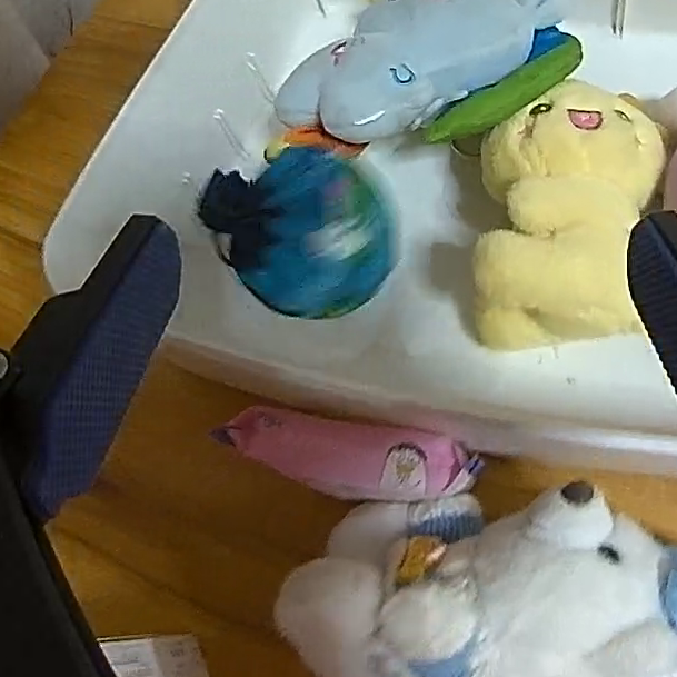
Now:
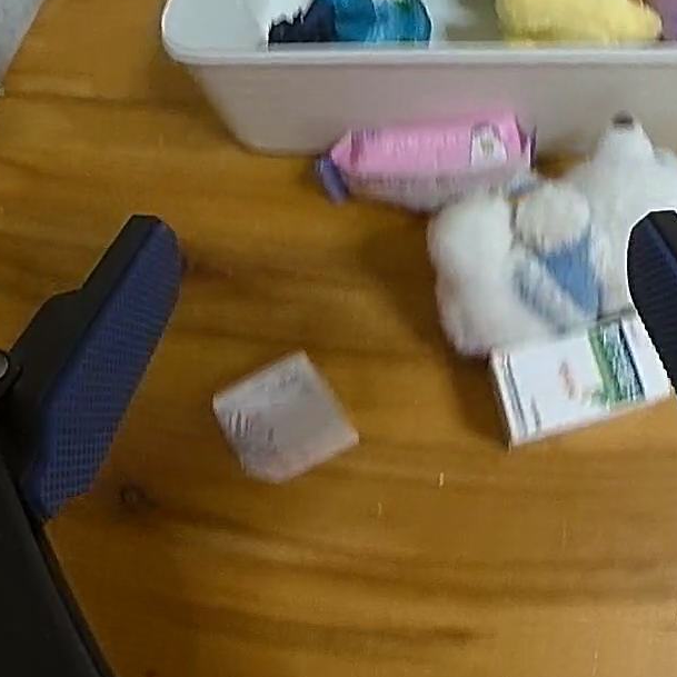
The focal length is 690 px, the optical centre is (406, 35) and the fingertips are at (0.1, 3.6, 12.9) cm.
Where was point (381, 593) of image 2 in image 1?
out of view
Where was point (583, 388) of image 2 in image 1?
out of view
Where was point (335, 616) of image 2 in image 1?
out of view
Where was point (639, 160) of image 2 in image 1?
[580, 554]
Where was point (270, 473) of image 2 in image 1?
out of view
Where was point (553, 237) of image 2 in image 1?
[417, 649]
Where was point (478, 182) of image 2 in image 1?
[387, 503]
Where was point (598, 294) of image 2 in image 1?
out of view
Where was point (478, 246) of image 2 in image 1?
[336, 618]
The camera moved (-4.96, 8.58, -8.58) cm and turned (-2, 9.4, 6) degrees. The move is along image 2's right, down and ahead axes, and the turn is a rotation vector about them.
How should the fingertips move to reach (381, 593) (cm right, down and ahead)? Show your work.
In image 1: out of view, so can't triangulate
Depth ≈ 19.1 cm
Right of the camera ≈ -0.9 cm
Down from the camera ≈ 20.4 cm
Offset = (right, down, depth) - fingertips = (-0.9, 20.4, 19.1) - (0.1, 3.6, 12.9) = (-1.0, 16.8, 6.2) cm
Is that point where the fingertips would close? no
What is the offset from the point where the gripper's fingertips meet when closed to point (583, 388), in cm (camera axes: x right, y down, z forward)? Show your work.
In image 1: out of view, so can't triangulate
Depth ≈ 21.2 cm
Right of the camera ≈ 6.2 cm
Down from the camera ≈ 12.3 cm
Offset = (right, down, depth) - fingertips = (6.2, 12.3, 21.2) - (0.1, 3.6, 12.9) = (6.1, 8.7, 8.3) cm
Is that point where the fingertips would close? no
